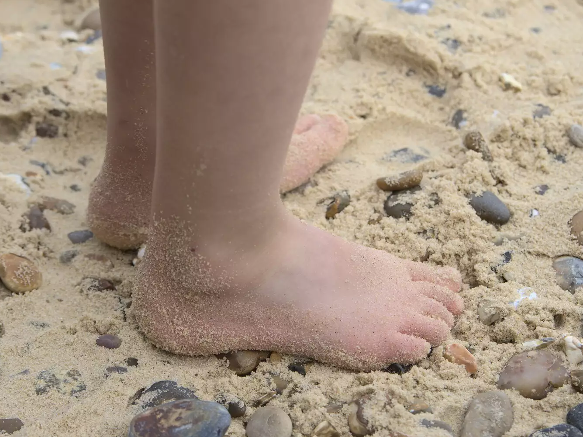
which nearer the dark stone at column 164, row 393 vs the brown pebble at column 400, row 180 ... the dark stone
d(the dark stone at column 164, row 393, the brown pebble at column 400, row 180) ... 19.8 cm
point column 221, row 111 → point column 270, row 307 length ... 11.2 cm
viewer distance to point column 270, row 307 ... 45.4 cm
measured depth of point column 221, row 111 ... 38.9 cm
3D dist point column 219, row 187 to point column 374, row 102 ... 24.8 cm
